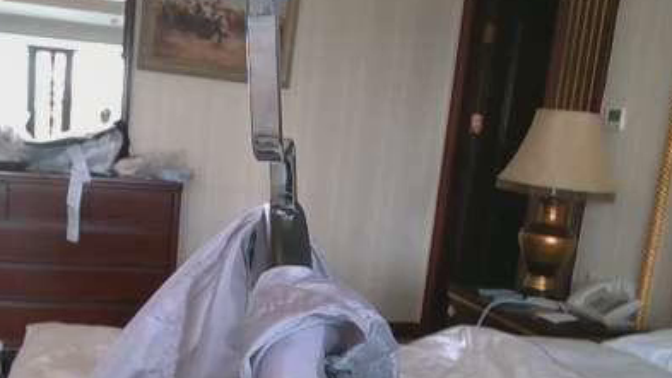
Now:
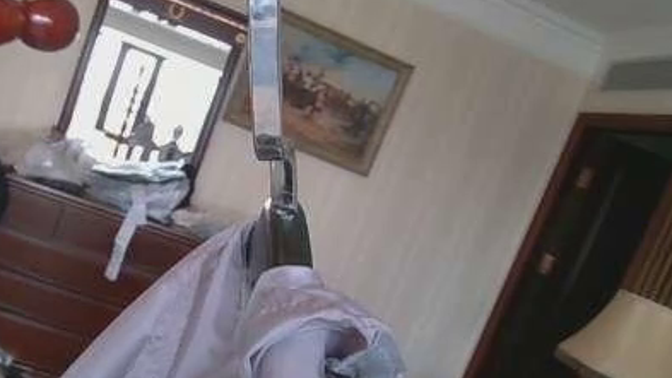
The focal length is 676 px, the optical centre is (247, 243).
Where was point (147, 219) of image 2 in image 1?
[91, 175]
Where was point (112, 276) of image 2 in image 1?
[73, 238]
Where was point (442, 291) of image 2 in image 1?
[389, 176]
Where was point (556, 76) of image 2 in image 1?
out of view
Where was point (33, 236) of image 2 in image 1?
out of view
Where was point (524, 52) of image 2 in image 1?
out of view
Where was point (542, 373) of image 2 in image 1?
[500, 225]
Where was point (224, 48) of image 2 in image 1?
out of view
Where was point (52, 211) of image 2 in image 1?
out of view
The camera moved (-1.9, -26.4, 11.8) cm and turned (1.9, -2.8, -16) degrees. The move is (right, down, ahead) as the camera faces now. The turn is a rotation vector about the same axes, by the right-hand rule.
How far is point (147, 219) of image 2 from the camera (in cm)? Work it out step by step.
In image 1: (91, 175)
Lens distortion: small
With the camera's turn undone = (91, 175) rotated by (-1.9, 2.8, 16) degrees = (147, 163)
Parallax in y = 163 − 219 = -56 px
Pixels from centre = 163 − 243 = -80 px
Depth = (focal length × move down − pixels from centre × move ahead) / parallax = (676 × (-26.4) − (-80) × 11.8) / (-56) = (-17846.4 − (-944)) / (-56) = -16902.4 / (-56) = 301.8 cm
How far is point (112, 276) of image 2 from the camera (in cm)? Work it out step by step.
In image 1: (73, 238)
Lens distortion: small
With the camera's turn undone = (73, 238) rotated by (-1.9, 2.8, 16) degrees = (112, 217)
Parallax in y = 217 − 276 = -59 px
Pixels from centre = 217 − 243 = -26 px
Depth = (focal length × move down − pixels from centre × move ahead) / parallax = (676 × (-26.4) − (-26) × 11.8) / (-59) = (-17846.4 − (-306.8)) / (-59) = -17539.6 / (-59) = 297.3 cm
